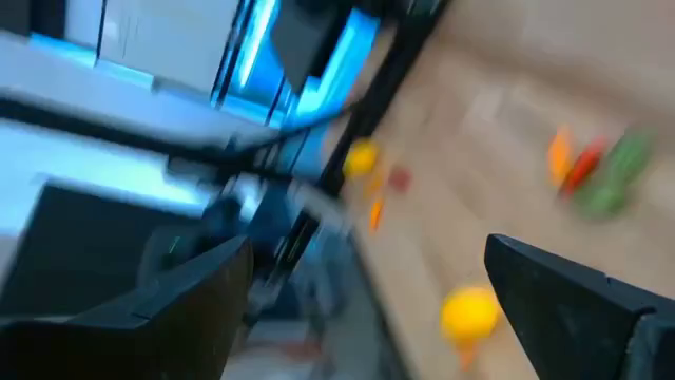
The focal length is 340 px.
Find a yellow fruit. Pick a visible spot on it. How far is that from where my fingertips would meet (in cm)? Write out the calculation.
Where the fingertips would meet: at (377, 249), depth ≈ 10.9 cm
Yellow fruit: at (469, 312), depth ≈ 35.5 cm
Ahead = object depth - fingertip depth = 35.5 - 10.9 = 24.6 cm
Right of the fingertips ≈ 12.1 cm
Down from the fingertips ≈ 10.8 cm
Total distance = √(ahead² + right² + down²) = √(24.6² + 12.1² + 10.8²) = 29.5 cm
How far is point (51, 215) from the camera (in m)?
2.381
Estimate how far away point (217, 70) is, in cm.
310.2
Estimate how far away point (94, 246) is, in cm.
235.3
